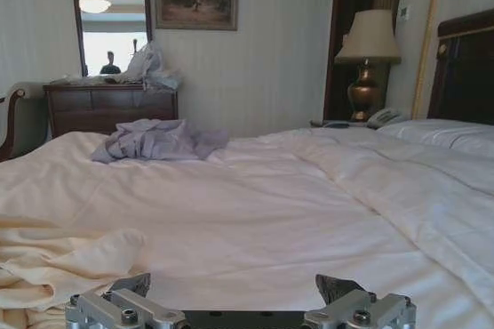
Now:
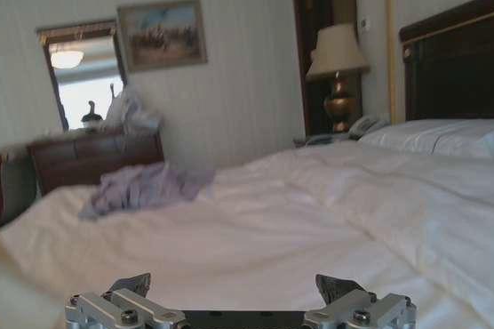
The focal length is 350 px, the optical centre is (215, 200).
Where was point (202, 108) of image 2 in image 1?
[223, 76]
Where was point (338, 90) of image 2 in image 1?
[364, 77]
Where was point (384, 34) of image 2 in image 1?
[422, 26]
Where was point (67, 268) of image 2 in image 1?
[77, 199]
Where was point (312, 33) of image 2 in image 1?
[349, 15]
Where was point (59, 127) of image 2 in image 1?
[79, 73]
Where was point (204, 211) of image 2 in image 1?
[215, 169]
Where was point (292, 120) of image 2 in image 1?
[312, 103]
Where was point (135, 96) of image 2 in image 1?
[159, 53]
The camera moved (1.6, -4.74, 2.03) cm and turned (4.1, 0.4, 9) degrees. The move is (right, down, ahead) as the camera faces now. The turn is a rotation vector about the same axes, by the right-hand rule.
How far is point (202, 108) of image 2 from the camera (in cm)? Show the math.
Match in image 1: (223, 76)
Lens distortion: small
Corrected for the turn = (223, 76) rotated by (-4.1, -0.4, -9) degrees = (203, 104)
Shift in y = 104 - 108 = -4 px, too small to triangulate
Depth ≈ 362.1 cm
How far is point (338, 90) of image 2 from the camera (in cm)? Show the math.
Match in image 1: (364, 77)
Lens distortion: small
Corrected for the turn = (364, 77) rotated by (-4.1, -0.4, -9) degrees = (339, 84)
Shift in y = 84 - 90 = -6 px, too small to triangulate
Depth ≈ 248.1 cm
